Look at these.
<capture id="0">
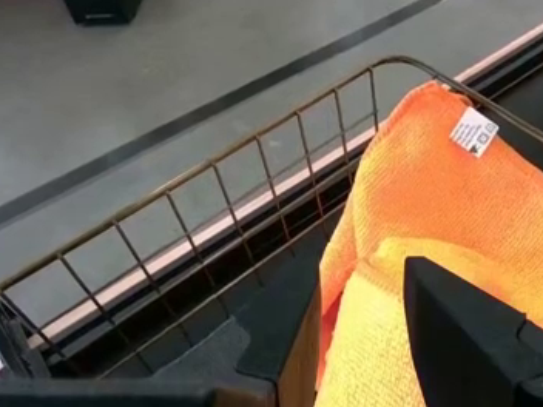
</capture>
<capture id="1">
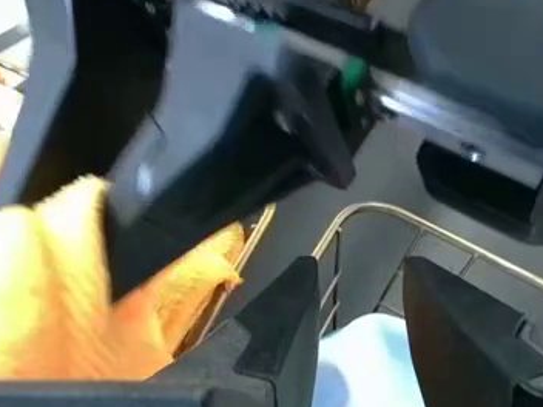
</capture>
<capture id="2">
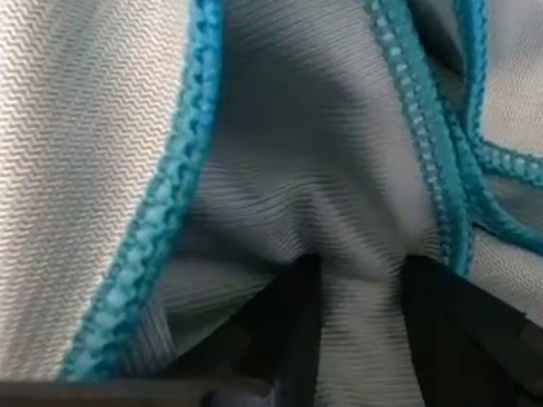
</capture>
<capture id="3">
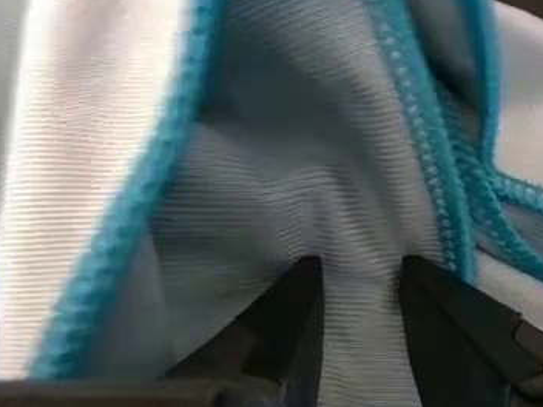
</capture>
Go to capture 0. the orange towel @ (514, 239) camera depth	265 mm
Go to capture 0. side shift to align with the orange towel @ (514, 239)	94 mm right
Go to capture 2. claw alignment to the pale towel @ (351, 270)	3 mm left and 3 mm up
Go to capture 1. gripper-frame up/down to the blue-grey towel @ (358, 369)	82 mm down
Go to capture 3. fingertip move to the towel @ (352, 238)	3 mm left, 11 mm up and 3 mm back
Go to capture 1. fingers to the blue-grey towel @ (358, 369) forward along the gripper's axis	69 mm
